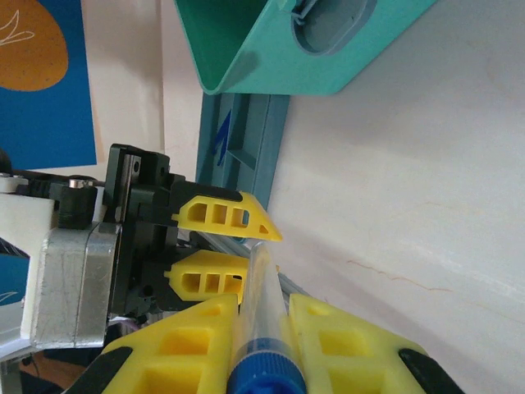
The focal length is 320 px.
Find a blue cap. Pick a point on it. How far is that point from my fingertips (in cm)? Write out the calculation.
Where the fingertips would meet: at (265, 312), depth ≈ 9.4 cm
Blue cap: at (265, 373), depth ≈ 5.2 cm
Forward = object depth - fingertip depth = 5.2 - 9.4 = -4.2 cm
Right of the fingertips ≈ -0.1 cm
Down from the fingertips ≈ -0.5 cm
Straight-line distance = √(forward² + right² + down²) = √((-4.2)² + (-0.1)² + (-0.5)²) = 4.2 cm
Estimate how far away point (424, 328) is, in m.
0.252
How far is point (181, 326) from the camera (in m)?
0.072
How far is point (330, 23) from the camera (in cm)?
16.1
